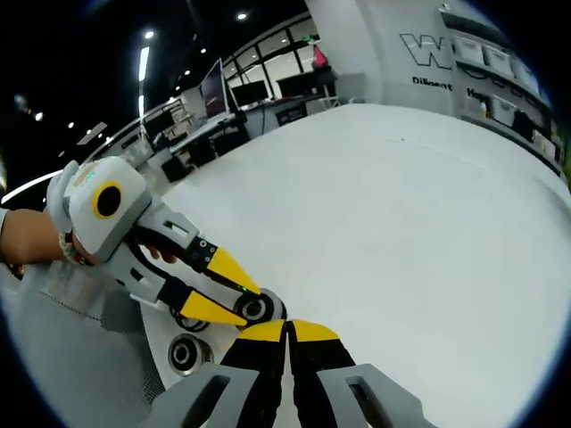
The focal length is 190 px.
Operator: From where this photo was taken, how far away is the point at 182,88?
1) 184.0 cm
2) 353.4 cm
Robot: 2)
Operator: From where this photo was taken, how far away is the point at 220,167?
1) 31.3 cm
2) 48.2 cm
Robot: 2)
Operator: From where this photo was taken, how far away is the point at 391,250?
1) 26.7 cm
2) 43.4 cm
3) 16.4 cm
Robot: 3)
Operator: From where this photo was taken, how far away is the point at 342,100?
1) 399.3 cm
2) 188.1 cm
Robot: 2)
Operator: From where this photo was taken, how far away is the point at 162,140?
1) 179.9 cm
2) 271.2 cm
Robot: 2)
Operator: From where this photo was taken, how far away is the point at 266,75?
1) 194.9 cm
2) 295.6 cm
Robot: 2)
